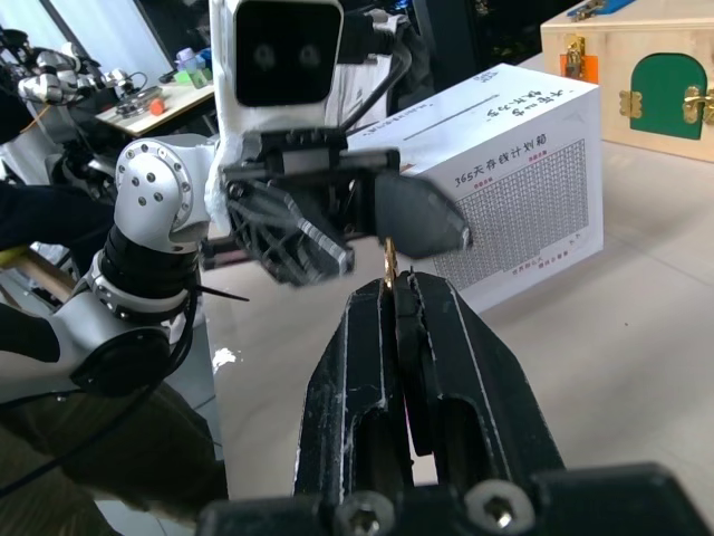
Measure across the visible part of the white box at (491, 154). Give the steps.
Real span: about 18.1 cm
Opposite edges: (457, 85), (552, 274)
Apparent span = sqrt((552 - 457)^2 + (274 - 85)^2) = 212 px
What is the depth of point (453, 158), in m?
0.288
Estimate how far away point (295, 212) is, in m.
0.139
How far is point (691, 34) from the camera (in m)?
0.362
